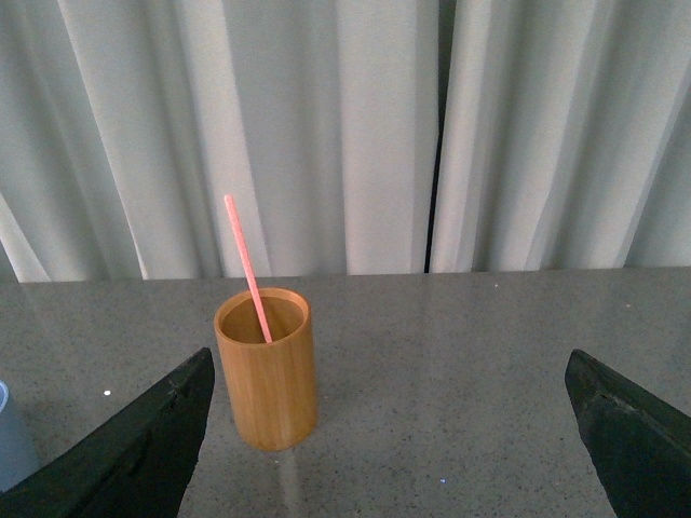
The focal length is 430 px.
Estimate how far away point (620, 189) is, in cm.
62.2
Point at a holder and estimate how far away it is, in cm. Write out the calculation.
Position in the image: (267, 367)
Opposite edges: (224, 372), (314, 366)
Size in the image = √((314 − 224)² + (372 − 366)²) = 90 px
Physical size ≈ 7.6 cm
Distance = focal length × physical size / size in the image = 430 × 7.6 / 90 = 36.3 cm
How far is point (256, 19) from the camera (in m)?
0.480
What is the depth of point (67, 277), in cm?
66.7
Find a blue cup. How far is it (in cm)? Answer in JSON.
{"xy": [14, 448], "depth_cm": 33.6}
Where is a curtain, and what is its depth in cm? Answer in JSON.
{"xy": [436, 140], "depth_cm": 58.7}
